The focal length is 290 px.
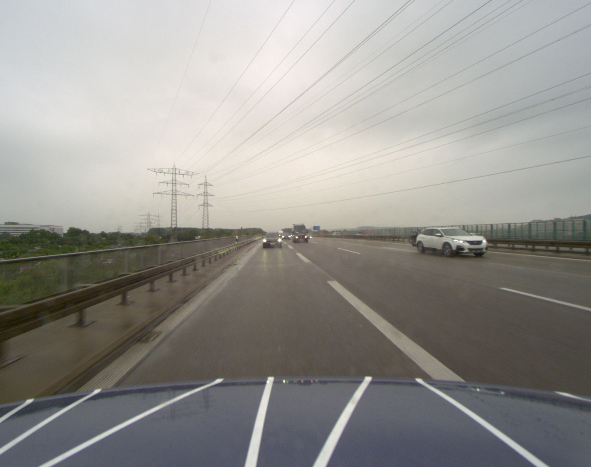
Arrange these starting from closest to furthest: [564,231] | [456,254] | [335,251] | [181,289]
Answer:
[181,289]
[456,254]
[335,251]
[564,231]

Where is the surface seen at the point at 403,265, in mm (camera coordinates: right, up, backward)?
(4531, -1350, -12876)

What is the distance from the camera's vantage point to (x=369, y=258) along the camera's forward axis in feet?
52.4

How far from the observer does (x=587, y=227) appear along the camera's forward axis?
34853 millimetres

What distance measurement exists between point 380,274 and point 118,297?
8269 millimetres

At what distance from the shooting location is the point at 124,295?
4979 millimetres

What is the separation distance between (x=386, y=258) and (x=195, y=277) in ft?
34.0

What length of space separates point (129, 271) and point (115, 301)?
3145mm

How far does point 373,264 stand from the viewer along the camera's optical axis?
1333 centimetres

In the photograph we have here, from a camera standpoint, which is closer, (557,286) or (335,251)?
(557,286)

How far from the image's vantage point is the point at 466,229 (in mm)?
54885

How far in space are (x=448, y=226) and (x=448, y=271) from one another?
54751 mm

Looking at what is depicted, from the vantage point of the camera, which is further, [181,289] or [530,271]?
[530,271]

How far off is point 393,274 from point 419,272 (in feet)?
3.73

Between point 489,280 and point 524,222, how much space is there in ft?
138

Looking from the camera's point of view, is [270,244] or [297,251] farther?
[270,244]

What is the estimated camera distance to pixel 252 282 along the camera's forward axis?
961 centimetres

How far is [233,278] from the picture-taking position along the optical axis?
1038 cm

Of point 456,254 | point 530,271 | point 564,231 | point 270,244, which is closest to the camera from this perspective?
point 530,271

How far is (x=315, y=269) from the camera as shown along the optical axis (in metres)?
12.2

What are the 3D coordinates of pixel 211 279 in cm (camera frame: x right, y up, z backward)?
(-295, -160, -973)

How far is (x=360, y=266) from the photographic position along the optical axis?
1265 cm

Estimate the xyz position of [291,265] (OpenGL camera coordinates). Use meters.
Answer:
(-0.26, -1.48, -13.67)
